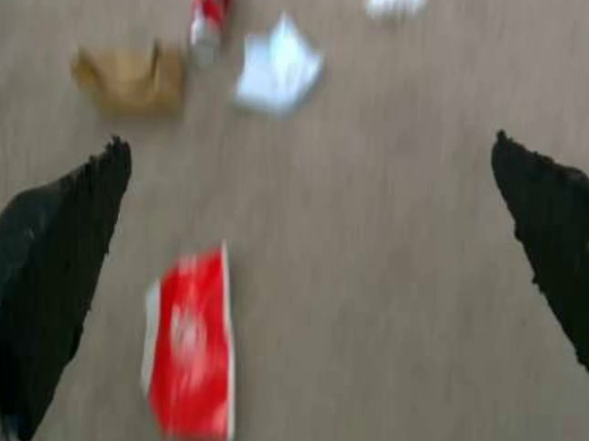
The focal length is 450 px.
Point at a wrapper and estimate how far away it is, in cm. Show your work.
Location: (190, 346)
Opposite edges: (145, 345), (232, 343)
Size in pixels = √((232 − 145)² + (345 − 343)²) = 87 px
Physical size ≈ 9.5 cm
Distance from the camera = focal length × physical size ÷ size in pixels = 450 × 9.5 ÷ 87 = 49.1 cm
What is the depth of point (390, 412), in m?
0.450
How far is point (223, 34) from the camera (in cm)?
72.0
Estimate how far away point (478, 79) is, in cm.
57.8
